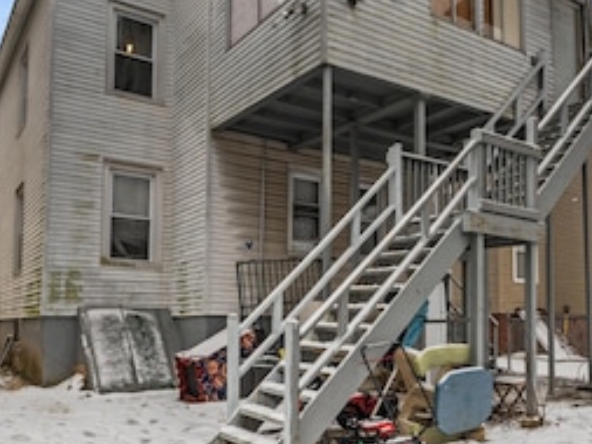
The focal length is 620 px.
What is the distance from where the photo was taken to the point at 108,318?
1057 centimetres

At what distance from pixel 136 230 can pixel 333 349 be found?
276 inches

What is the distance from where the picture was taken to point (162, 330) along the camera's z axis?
1100 cm

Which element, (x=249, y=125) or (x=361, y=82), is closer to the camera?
(x=361, y=82)

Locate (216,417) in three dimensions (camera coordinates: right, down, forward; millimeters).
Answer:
(-984, 2430, 7460)

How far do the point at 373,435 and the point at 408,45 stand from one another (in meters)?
6.01

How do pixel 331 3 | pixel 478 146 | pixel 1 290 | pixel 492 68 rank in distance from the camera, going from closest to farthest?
pixel 478 146 < pixel 331 3 < pixel 492 68 < pixel 1 290

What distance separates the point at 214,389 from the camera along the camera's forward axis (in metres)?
8.75

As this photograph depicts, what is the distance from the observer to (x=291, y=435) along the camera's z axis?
5032 mm

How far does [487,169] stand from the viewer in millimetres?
7591

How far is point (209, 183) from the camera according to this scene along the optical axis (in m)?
10.9

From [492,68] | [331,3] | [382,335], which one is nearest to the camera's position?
[382,335]

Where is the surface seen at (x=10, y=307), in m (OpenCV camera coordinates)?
(-5.99, 1.84, 12.96)

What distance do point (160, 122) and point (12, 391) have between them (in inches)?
216

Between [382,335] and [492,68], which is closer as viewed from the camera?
[382,335]

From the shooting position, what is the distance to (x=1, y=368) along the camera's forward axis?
40.8ft

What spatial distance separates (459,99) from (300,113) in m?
2.54

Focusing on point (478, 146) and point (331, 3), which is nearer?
point (478, 146)

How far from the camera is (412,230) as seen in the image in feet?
26.8

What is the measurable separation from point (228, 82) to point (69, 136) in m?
2.95

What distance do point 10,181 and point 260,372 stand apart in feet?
27.9

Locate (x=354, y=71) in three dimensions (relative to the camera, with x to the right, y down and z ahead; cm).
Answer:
(81, -204, 883)

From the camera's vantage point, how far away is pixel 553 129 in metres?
10.4
